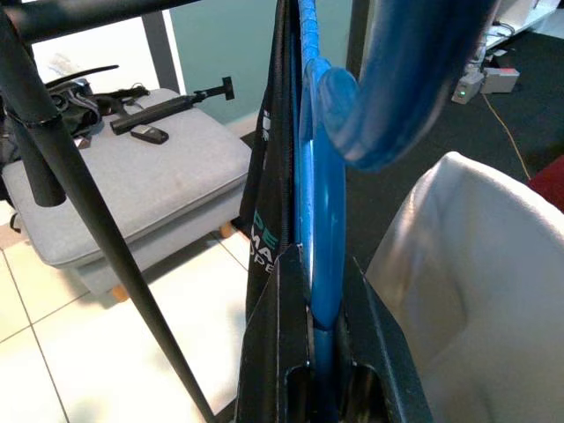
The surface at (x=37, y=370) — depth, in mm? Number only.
857
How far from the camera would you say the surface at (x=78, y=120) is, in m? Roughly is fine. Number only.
0.91
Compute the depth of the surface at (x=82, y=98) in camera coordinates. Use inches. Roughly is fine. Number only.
36
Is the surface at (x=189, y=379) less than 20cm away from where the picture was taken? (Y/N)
N.
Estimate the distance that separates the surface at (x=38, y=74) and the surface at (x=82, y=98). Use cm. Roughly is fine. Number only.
87
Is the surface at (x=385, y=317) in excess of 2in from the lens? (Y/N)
Y.
